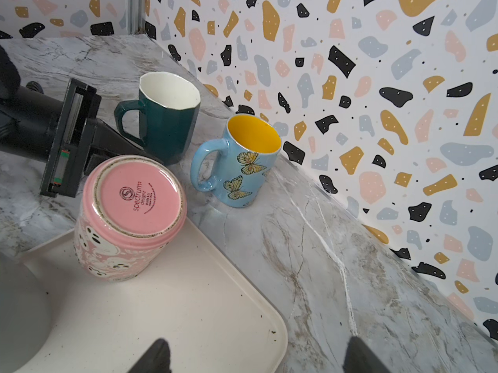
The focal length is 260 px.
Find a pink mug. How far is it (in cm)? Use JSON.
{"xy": [132, 214], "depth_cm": 22.9}
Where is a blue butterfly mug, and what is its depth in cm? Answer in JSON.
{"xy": [231, 178], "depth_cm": 38.5}
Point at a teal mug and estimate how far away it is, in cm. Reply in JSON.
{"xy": [163, 129], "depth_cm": 36.8}
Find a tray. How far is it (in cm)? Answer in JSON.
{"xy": [190, 302], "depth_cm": 31.5}
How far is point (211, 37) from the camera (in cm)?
59.5
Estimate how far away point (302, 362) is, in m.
0.323
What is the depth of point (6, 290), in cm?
18.8
